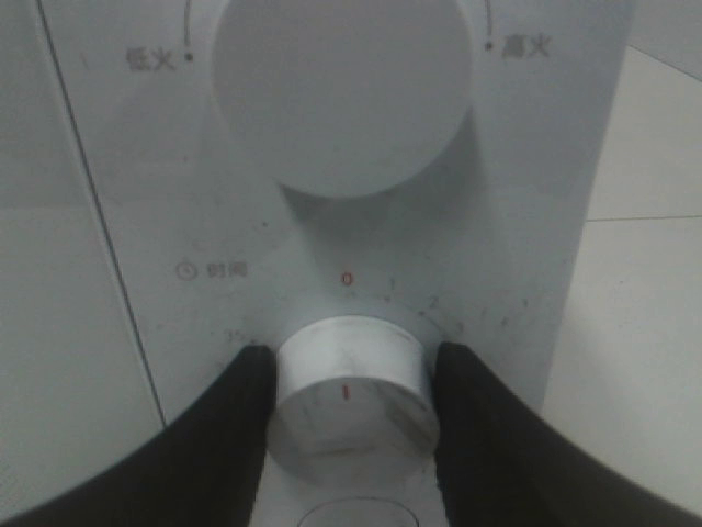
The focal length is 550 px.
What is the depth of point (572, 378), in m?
0.273
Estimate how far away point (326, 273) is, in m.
0.112
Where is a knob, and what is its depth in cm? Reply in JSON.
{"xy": [342, 93], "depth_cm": 7.6}
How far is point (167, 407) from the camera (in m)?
0.131
